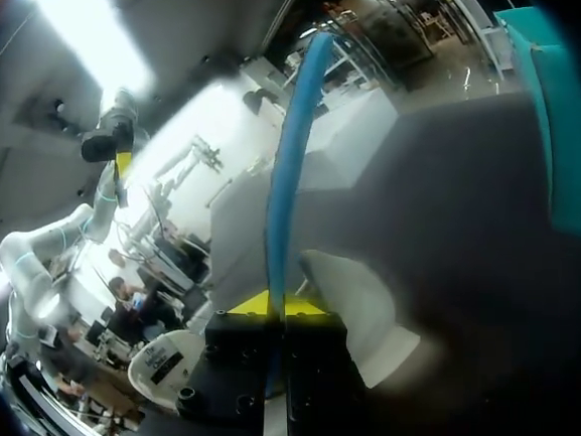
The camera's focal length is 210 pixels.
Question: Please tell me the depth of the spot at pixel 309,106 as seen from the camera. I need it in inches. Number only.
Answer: 2.7

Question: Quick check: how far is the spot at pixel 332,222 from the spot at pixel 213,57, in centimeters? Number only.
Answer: 540.3

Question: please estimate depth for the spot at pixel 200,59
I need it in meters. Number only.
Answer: 3.591

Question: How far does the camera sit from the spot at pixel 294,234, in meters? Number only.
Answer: 0.446

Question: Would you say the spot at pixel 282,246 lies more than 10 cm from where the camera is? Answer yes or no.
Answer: no

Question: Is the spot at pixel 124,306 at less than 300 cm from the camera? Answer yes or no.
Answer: yes

